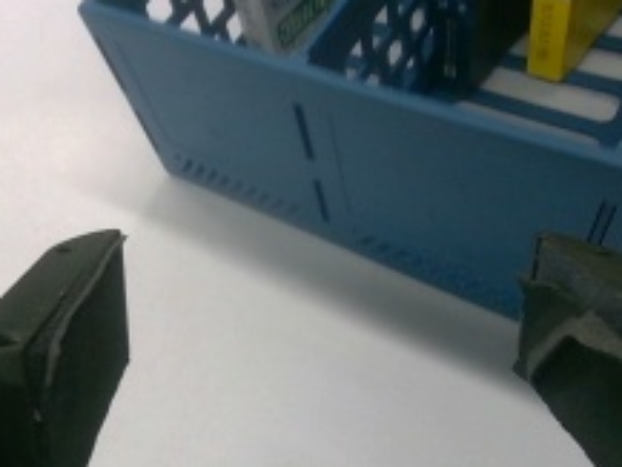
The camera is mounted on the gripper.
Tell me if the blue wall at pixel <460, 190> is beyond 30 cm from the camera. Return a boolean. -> false
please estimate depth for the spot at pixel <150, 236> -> 25.3 cm
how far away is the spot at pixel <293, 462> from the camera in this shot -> 19.9 cm
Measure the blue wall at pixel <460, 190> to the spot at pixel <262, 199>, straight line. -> 9.3 cm
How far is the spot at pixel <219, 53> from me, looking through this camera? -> 17.4 cm
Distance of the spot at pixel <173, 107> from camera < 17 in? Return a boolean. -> true
